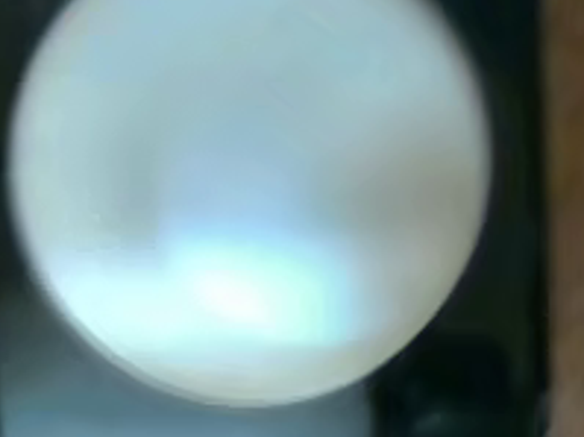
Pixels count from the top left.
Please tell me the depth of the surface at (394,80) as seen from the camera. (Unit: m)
0.119 m
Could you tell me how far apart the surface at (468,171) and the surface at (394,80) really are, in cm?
1.4 cm
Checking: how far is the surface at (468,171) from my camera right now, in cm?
12.0 cm
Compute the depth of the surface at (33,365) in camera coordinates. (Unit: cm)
11.6 cm
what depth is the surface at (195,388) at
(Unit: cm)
11.8 cm
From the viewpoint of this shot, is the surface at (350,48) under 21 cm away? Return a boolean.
True
